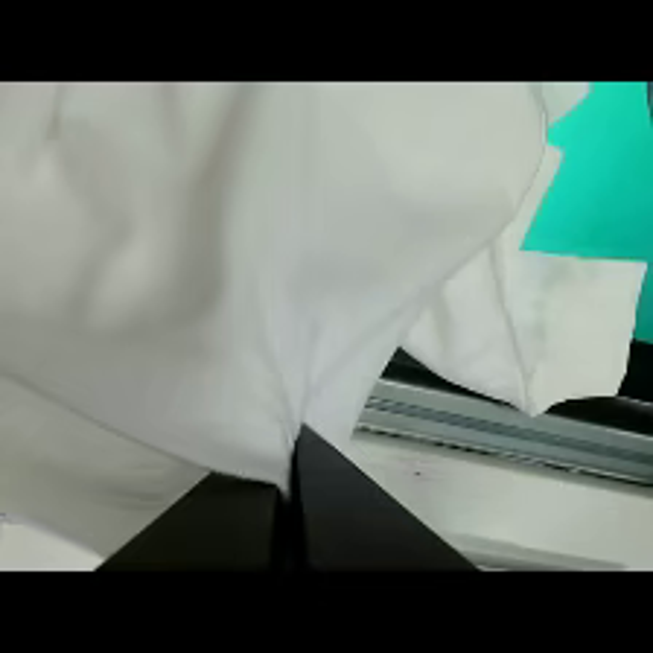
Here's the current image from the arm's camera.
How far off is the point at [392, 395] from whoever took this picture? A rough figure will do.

Maybe 0.43 meters.

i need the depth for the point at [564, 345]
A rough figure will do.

It's 0.43 meters away.

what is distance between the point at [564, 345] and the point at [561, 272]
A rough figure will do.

Looks like 0.05 meters.

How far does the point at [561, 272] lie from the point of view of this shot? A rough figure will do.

Looks like 0.41 meters.

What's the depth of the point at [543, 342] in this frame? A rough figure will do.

That's 0.42 meters.

